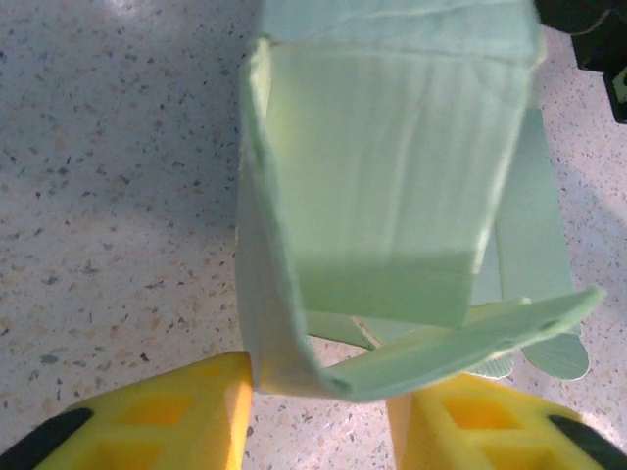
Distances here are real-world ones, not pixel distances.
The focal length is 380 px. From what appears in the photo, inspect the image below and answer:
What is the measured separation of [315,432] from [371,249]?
0.12 meters

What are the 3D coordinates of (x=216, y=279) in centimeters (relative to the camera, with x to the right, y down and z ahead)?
(-3.9, 1.8, 15.4)

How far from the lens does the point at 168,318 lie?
0.14m

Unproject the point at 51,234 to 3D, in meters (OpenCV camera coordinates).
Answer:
(-0.094, 0.000, 0.135)

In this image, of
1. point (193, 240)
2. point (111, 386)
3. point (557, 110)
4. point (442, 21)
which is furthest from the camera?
point (557, 110)

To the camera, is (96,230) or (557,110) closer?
(96,230)

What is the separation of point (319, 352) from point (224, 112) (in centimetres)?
11.6

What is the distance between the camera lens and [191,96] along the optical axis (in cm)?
16.9

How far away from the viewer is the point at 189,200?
0.16m

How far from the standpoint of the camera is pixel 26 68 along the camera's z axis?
145 mm

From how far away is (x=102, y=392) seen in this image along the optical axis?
13.0 cm

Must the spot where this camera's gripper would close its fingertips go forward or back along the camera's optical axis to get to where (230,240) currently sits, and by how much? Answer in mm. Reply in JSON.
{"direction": "forward", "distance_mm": 68}

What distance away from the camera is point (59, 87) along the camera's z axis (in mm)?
148

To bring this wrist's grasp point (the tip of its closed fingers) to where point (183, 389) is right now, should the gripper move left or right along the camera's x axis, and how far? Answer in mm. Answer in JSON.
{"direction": "left", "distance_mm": 26}

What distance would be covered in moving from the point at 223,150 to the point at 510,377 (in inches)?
7.42

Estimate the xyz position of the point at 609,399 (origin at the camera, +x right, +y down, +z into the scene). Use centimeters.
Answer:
(18.1, 10.0, 23.0)

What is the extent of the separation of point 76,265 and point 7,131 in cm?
5.5

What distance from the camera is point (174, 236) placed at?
0.15 metres

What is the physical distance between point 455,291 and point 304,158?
0.04 metres

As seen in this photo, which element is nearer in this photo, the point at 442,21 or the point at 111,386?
the point at 442,21

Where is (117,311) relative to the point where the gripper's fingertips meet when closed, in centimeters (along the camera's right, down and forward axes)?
(-7.3, -0.6, 4.4)

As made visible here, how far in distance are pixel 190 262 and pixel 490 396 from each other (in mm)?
117

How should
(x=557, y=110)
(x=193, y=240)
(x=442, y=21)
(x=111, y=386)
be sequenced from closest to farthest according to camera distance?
(x=442, y=21)
(x=111, y=386)
(x=193, y=240)
(x=557, y=110)

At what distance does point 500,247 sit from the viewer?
21.5 cm

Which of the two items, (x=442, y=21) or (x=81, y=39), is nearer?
(x=442, y=21)

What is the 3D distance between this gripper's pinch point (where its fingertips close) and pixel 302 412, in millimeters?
73

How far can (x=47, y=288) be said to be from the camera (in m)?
0.13
